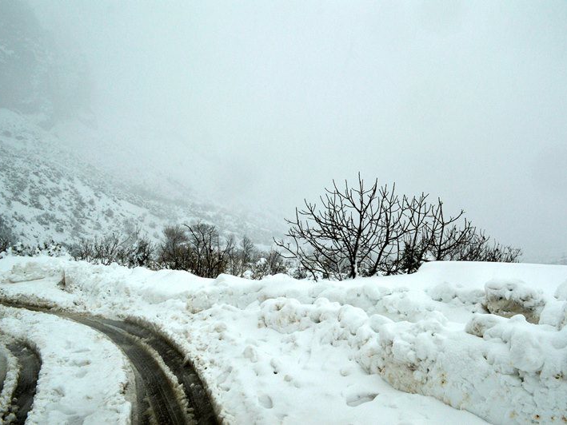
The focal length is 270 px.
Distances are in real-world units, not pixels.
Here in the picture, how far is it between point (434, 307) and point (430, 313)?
384mm

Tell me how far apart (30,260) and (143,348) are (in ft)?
34.3

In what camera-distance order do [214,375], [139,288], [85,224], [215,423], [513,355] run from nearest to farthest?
[513,355] → [215,423] → [214,375] → [139,288] → [85,224]

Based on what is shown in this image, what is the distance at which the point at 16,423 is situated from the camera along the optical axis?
111 inches

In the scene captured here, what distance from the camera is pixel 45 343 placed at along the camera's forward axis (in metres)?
4.72

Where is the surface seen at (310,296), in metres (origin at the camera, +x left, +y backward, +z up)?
(-0.52, -4.96, -1.56)

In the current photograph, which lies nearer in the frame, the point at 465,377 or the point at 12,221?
the point at 465,377

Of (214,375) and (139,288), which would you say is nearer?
(214,375)

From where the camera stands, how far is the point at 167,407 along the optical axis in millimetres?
3046

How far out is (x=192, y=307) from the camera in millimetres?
5897

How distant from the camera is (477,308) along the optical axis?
3.66m

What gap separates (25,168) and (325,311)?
7507 centimetres

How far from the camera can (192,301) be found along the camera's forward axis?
19.7ft

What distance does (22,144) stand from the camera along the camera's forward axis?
264 ft

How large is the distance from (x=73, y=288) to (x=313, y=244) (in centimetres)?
808

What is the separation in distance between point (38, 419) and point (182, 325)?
8.10 feet

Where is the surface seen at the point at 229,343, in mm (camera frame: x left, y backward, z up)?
(797, -4108, -1984)

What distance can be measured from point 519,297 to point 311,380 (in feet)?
9.23

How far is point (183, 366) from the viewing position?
3.92m

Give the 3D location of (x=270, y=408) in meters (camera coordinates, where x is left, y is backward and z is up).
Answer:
(0.12, -2.72, -1.98)

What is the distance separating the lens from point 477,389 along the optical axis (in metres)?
2.10

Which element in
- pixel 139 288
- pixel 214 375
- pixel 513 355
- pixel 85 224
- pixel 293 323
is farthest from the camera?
pixel 85 224
